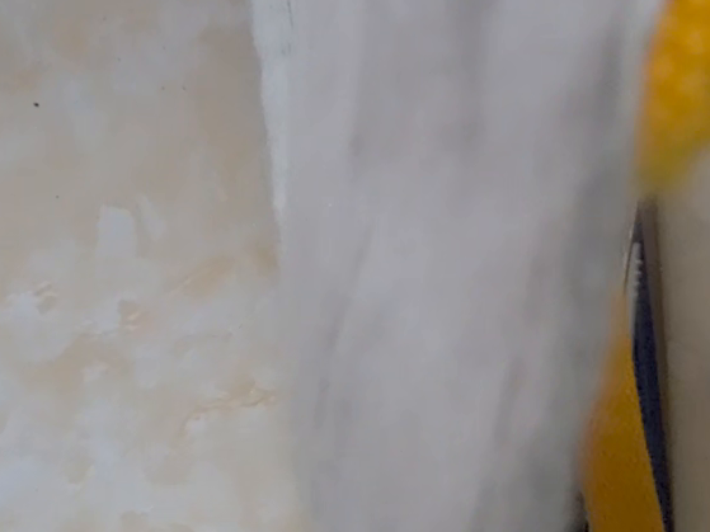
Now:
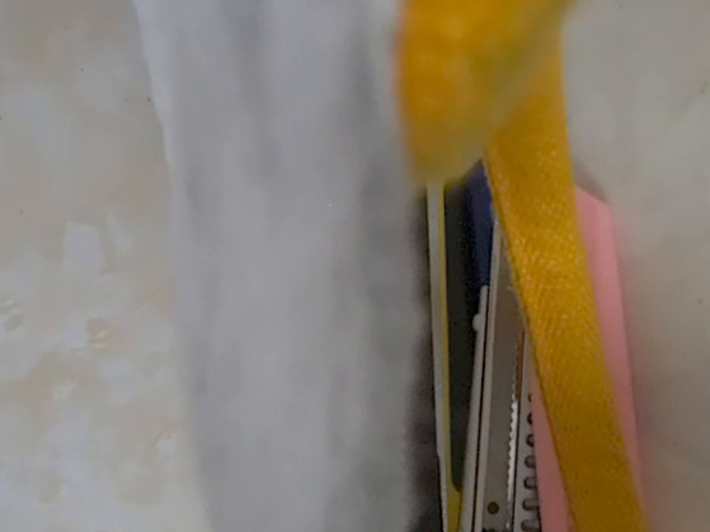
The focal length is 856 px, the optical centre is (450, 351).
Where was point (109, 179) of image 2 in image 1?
[144, 165]
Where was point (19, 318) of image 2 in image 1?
[53, 300]
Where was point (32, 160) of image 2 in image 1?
[69, 146]
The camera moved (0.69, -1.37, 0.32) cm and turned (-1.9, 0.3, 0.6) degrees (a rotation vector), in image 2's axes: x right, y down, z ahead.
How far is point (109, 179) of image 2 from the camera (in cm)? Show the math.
Same point in image 1: (144, 165)
Lens distortion: small, but non-square pixels can throw off triangulation
Estimated depth ≈ 27.2 cm
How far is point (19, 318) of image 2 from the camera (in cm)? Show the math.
Same point in image 1: (53, 300)
Lens distortion: small
With the camera's turn undone = (53, 300) rotated by (1.9, -0.3, -0.6) degrees = (46, 275)
Shift in y = 275 − 318 = -43 px
Pixels from centre = 275 − 351 = -76 px
Depth = (focal length × move down − pixels from centre × move ahead) / shift = (856 × (-1.37) − (-76) × 0.32) / (-43) = (-1172.72 − (-24.32)) / (-43) = -1148.4 / (-43) = 26.7 cm
